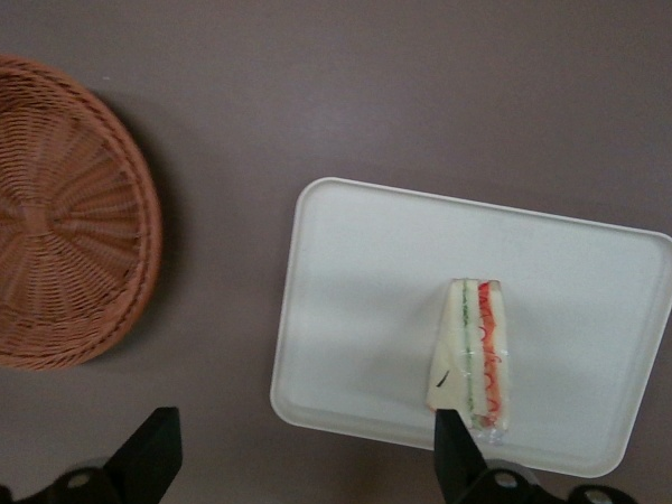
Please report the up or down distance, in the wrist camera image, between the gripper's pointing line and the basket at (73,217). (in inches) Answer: Up: 2.5 inches.
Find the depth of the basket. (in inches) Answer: 17.2 inches.
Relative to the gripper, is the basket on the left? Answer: Yes.
